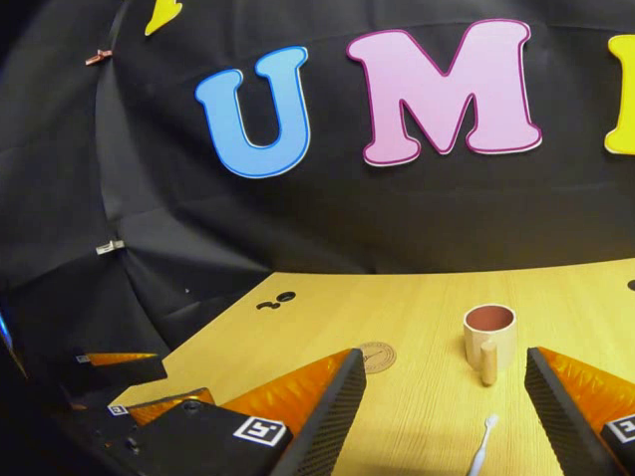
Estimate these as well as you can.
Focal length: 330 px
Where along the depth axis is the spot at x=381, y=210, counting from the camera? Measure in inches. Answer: 27.7 inches.
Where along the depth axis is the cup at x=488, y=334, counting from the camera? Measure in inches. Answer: 13.9 inches.
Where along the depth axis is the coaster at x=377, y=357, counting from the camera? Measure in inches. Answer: 20.7 inches.
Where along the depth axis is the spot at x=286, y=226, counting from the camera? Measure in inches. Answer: 34.6 inches.
